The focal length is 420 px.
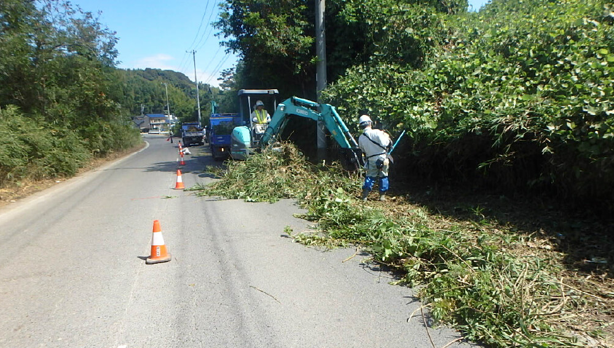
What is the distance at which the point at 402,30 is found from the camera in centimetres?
1205

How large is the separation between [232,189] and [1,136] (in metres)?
7.21

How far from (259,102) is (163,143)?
1430 inches

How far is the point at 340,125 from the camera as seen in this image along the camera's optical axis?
31.9 ft

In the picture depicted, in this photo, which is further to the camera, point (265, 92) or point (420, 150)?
point (265, 92)

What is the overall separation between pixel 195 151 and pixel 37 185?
1825cm

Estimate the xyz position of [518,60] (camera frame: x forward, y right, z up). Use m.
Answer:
(8.43, 4.21, 2.26)

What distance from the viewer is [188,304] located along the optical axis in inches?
164

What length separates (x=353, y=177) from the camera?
959cm

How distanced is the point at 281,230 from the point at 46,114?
16636 millimetres

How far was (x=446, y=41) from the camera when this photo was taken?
12.3m

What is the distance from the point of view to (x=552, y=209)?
6.11 m

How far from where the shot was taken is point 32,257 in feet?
19.0

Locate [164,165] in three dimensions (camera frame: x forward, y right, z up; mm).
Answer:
(19046, -6396, 370)

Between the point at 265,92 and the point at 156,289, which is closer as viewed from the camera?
the point at 156,289

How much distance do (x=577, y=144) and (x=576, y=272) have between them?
6.06 feet

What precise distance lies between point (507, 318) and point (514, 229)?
105 inches

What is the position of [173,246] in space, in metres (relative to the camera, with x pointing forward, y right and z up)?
(6.13, -1.93, -1.05)

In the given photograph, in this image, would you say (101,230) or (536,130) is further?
(101,230)

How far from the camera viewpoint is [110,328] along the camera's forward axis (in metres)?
3.73

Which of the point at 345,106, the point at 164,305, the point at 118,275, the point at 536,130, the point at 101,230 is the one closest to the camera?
the point at 164,305

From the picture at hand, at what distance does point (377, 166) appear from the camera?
27.0ft

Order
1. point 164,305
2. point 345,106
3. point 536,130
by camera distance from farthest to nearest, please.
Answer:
point 345,106 > point 536,130 > point 164,305
